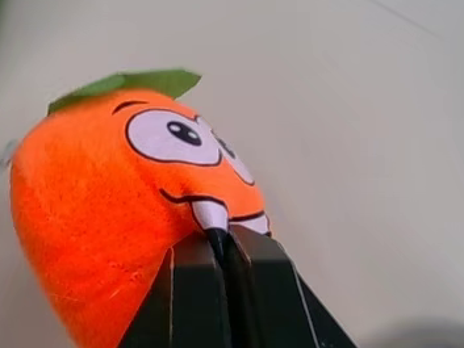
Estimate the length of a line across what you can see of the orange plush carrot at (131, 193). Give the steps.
Physical size: about 5.1 cm
Endpoints: (36, 273), (209, 129)
Apparent size = sqrt((209 - 36)^2 + (273 - 129)^2) = 225 px
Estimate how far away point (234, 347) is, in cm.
7.0
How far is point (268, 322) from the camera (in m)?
0.066
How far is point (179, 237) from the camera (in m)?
0.101
